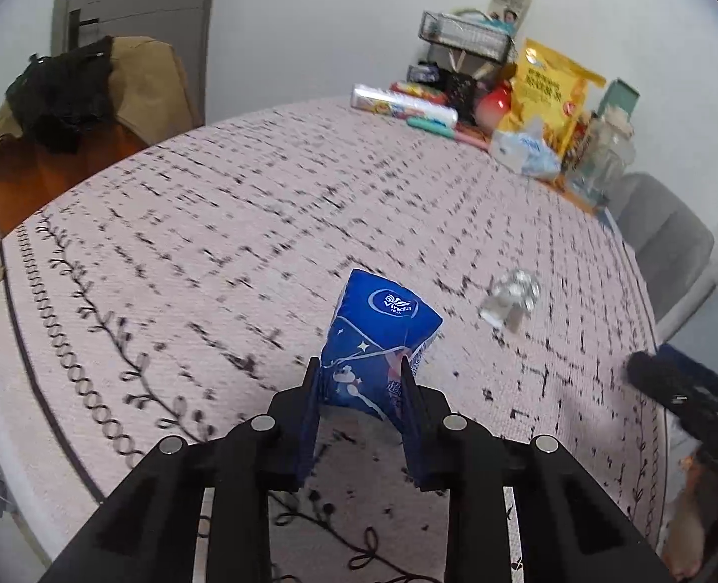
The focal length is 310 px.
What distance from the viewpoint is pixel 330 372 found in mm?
114

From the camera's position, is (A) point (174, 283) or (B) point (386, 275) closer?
(A) point (174, 283)

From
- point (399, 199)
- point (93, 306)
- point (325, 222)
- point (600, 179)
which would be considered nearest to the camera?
point (93, 306)

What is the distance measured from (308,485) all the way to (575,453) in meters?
0.166

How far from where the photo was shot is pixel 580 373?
0.618ft

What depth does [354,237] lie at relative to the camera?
0.237 m

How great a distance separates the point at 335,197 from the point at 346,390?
0.665ft

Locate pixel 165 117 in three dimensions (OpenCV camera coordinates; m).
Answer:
(-0.355, -0.319, 0.415)

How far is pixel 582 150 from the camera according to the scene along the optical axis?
467 millimetres

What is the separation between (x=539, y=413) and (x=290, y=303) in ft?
0.563

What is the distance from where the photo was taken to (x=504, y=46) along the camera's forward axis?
563 millimetres

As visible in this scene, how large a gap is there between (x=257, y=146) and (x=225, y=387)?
11.63 inches

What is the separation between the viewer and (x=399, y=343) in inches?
4.67

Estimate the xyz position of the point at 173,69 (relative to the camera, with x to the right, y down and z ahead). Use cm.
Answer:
(-36.7, -43.8, 40.5)

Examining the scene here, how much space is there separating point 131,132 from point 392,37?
904mm

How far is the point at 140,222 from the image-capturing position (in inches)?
7.98

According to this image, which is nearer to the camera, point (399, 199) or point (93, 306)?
point (93, 306)

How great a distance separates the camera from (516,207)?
14.06 inches

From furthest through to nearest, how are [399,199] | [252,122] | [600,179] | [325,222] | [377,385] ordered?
[600,179]
[252,122]
[399,199]
[325,222]
[377,385]

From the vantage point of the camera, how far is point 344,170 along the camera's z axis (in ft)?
1.027

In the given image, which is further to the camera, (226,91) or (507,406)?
(226,91)

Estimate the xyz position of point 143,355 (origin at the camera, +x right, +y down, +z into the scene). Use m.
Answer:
(-0.117, 0.035, 0.135)

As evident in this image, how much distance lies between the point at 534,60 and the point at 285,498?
0.822m
